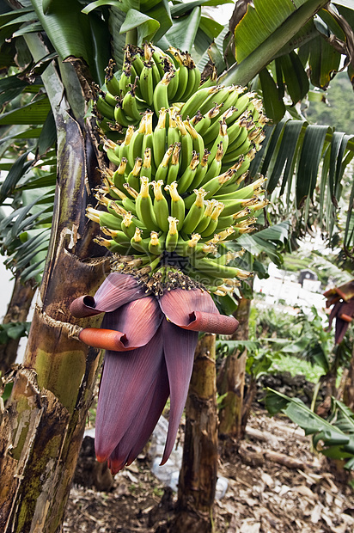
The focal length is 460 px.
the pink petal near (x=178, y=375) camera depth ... 818 millimeters.
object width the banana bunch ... 326 millimeters.
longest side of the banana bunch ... 490 millimeters.
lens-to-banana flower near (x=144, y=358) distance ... 813 millimeters.
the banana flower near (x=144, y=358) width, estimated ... 206 millimeters.
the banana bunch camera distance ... 889 millimeters.
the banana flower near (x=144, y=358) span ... 330 millimeters.
